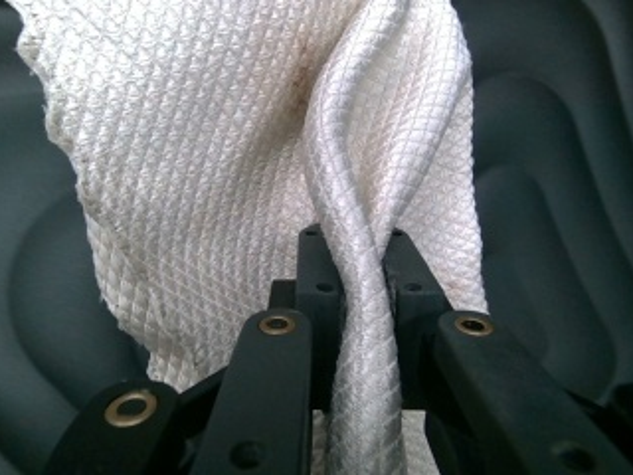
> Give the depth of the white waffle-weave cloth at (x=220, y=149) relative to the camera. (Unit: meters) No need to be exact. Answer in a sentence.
The depth of the white waffle-weave cloth at (x=220, y=149) is 0.11m.
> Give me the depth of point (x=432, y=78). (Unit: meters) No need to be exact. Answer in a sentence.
Looking through the camera, point (x=432, y=78) is about 0.11m away.
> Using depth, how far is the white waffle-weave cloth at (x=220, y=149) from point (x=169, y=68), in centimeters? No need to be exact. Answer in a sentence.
The estimated distance from point (x=169, y=68) to the white waffle-weave cloth at (x=220, y=149) is 2cm.
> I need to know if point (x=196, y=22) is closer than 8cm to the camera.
No.
